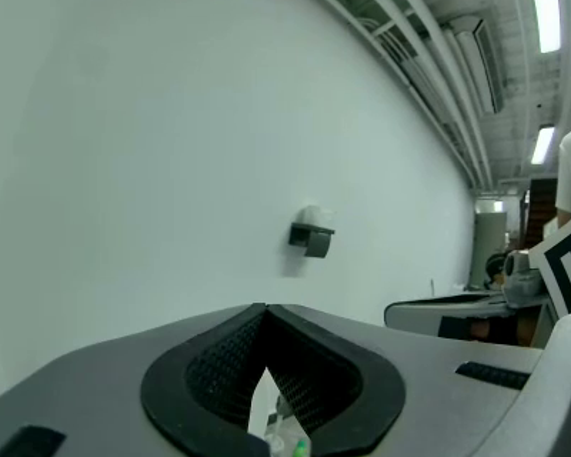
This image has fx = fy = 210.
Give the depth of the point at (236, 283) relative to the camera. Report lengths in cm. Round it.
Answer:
Roughly 80 cm from the viewpoint.
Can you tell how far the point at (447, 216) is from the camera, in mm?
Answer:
2612 mm from the camera.
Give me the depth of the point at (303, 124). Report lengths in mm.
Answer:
That's 927 mm.
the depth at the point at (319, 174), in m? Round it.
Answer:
It's roughly 1.01 m from the lens.
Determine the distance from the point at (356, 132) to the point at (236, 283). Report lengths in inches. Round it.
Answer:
That's roughly 42 in.
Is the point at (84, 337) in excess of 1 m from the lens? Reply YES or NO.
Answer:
NO
